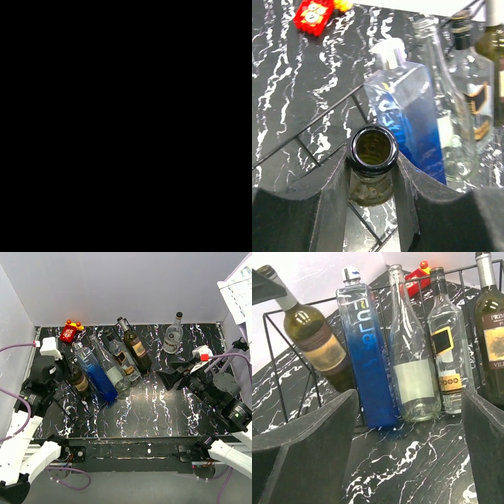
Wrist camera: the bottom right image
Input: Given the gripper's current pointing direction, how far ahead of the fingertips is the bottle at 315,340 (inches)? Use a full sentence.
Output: The fingertips would draw even with the bottle at 315,340 after a forward move of 9.3 inches.
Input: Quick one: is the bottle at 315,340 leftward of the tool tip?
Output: Yes.
